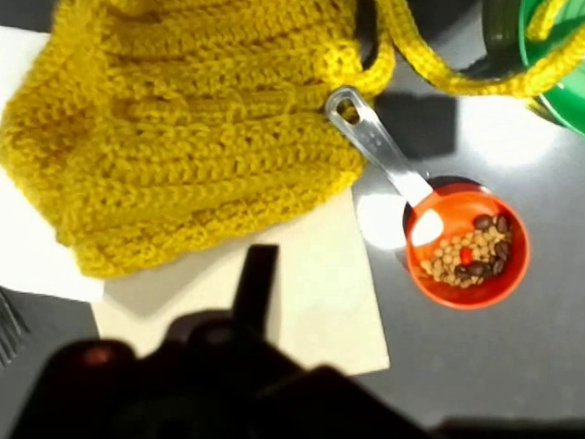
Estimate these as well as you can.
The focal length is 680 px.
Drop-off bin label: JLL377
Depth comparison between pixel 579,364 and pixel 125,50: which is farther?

Pixel 579,364 sits farther back.

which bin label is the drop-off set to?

The drop-off bin label is JLL377.

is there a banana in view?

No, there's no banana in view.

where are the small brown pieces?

in the small round container

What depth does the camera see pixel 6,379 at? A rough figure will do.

Roughly 419 mm.

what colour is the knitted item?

mustard yellow

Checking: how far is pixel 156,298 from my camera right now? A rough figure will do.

About 398 mm from the camera.

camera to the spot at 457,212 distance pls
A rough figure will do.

366 mm.

